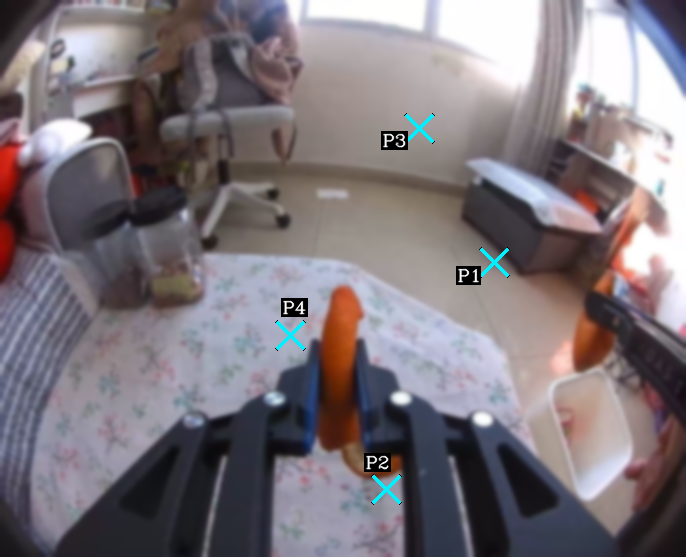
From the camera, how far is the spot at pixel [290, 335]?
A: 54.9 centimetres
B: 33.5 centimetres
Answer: B
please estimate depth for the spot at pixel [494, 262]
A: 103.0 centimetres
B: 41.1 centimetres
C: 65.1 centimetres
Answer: A
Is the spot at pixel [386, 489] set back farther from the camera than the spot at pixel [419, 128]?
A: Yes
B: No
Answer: B
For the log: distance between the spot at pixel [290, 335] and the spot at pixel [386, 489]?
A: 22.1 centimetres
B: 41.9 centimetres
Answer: A
